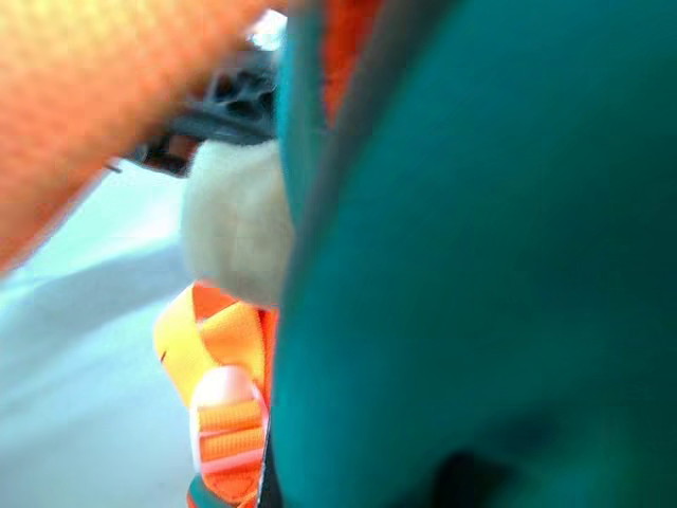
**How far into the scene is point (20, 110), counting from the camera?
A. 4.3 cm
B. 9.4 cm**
B.

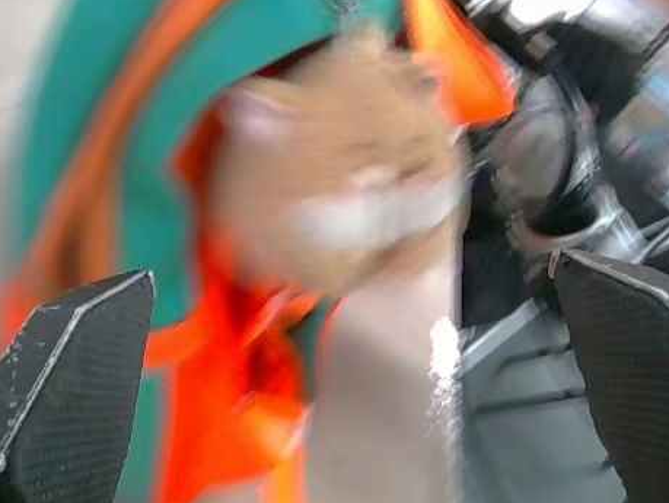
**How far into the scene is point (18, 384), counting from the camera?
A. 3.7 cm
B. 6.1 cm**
B.

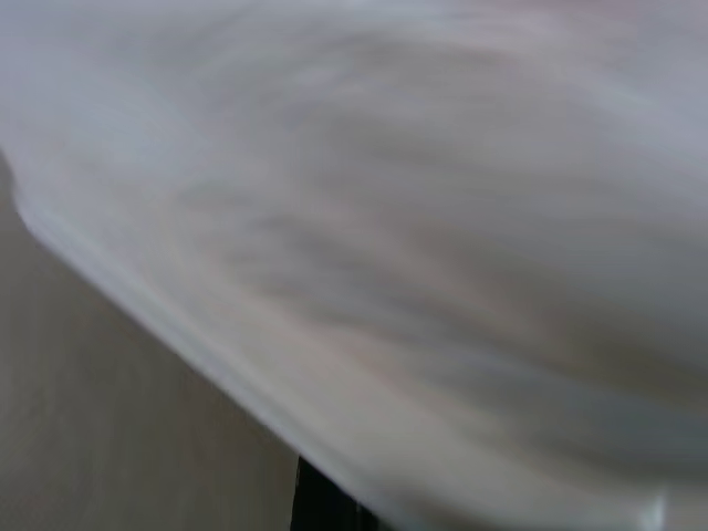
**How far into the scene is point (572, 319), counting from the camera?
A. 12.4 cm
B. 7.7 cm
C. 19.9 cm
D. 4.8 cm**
B.

